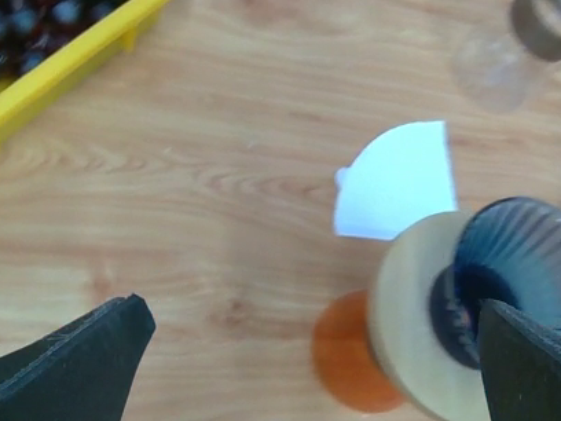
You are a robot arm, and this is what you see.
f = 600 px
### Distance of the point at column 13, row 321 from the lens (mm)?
377mm.

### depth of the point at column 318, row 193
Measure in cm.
47.5cm.

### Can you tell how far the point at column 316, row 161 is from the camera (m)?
0.486m.

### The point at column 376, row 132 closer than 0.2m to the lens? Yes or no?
No.

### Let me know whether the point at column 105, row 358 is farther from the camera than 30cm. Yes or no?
No.

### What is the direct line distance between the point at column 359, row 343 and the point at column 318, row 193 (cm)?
12.8cm.

